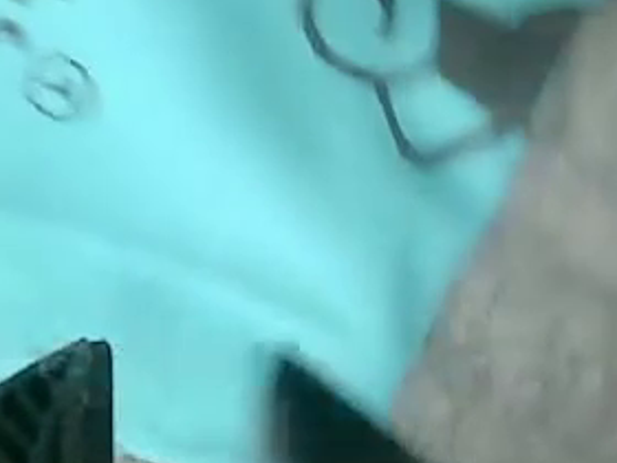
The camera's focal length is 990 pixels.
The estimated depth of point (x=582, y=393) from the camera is 8.9 inches.
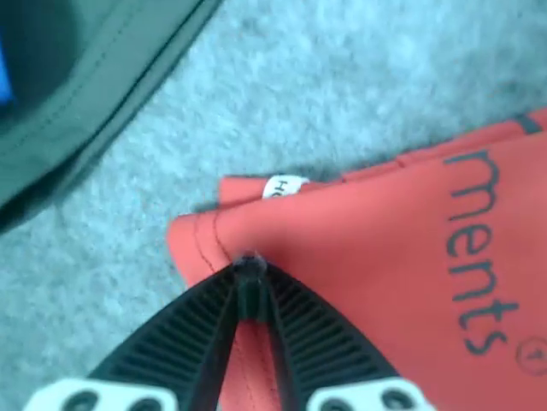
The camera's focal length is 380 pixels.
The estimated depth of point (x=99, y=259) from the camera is 5.0 inches.
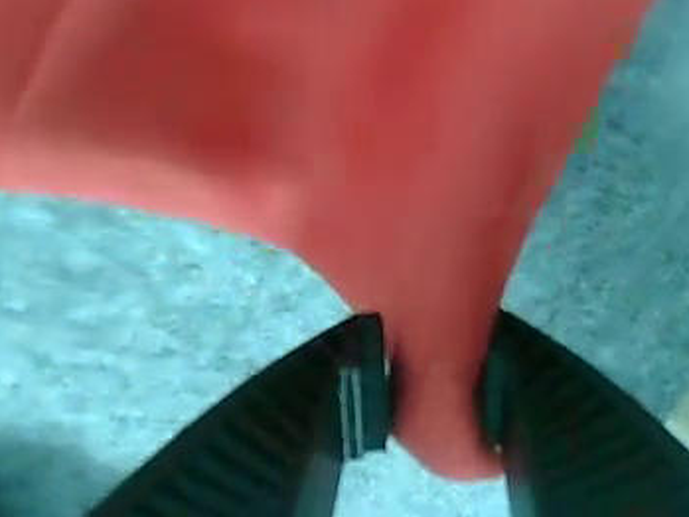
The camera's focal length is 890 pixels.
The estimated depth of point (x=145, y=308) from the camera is 6.9 inches.
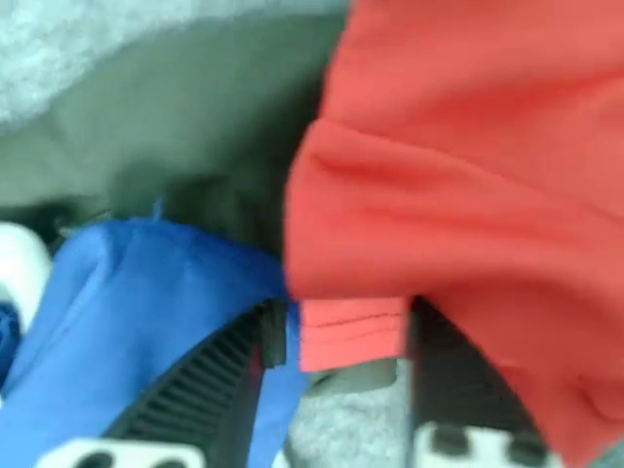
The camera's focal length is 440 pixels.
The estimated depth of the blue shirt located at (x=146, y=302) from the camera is 4.2 inches.
